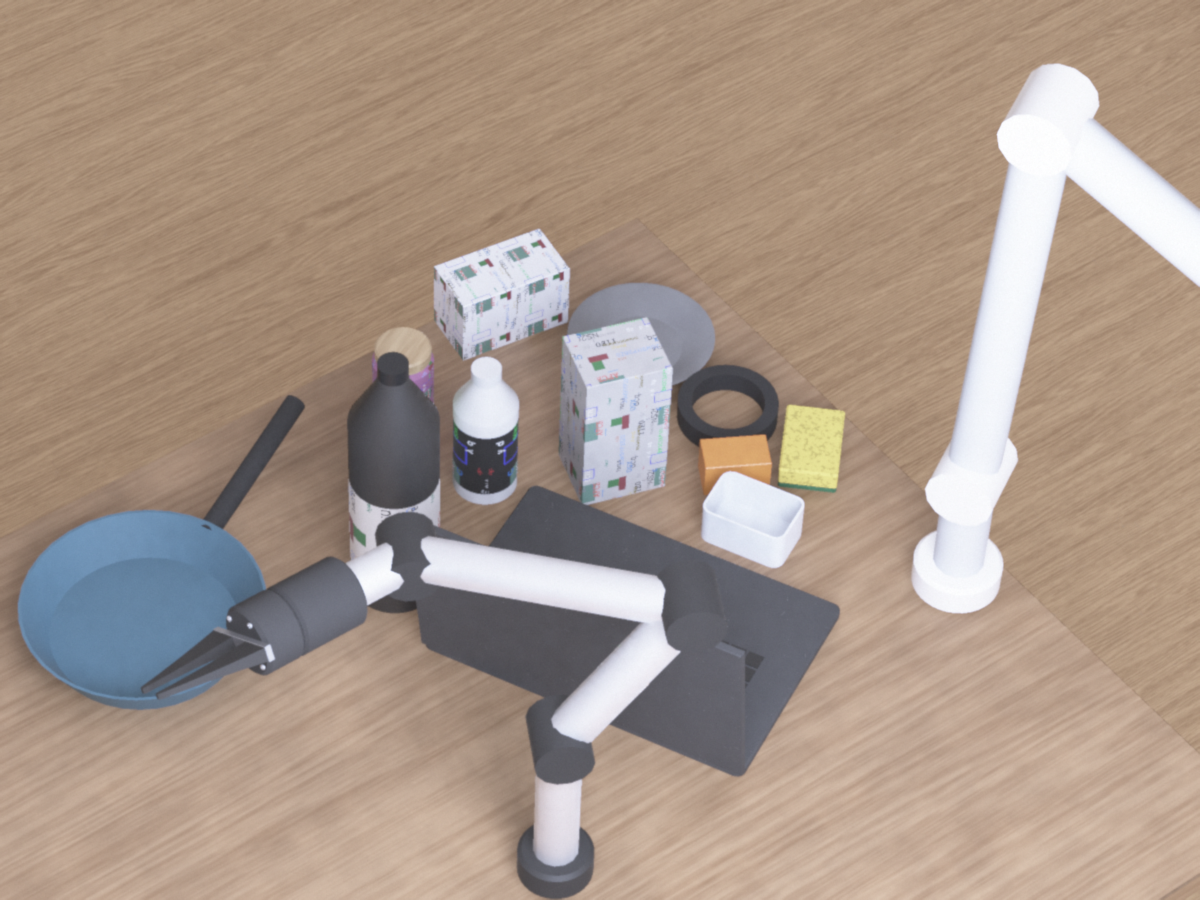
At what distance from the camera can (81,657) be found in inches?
145.57

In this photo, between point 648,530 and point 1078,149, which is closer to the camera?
point 1078,149

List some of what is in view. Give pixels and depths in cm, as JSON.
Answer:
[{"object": "tray", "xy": [752, 519], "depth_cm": 384.6}, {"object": "bottle", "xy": [485, 435], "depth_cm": 377.6}]

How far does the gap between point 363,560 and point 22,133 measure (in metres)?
2.143

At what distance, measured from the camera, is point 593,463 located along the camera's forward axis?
3.811 meters

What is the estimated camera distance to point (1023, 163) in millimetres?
3327

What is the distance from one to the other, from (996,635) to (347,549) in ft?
2.131

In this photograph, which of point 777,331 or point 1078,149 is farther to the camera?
point 777,331

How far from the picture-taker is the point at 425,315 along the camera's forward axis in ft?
16.881

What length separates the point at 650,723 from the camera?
3625 millimetres

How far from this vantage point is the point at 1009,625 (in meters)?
3.767

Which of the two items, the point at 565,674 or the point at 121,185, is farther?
the point at 121,185

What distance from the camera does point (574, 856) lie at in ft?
11.533

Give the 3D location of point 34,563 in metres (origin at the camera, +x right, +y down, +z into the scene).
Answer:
(-0.551, 0.111, 3.722)

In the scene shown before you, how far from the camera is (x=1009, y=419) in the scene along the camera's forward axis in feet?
11.820

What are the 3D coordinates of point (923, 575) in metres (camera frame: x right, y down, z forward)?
(0.319, 0.124, 3.764)

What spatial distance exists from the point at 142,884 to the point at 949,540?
0.849 meters

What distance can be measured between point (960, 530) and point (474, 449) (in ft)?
1.604
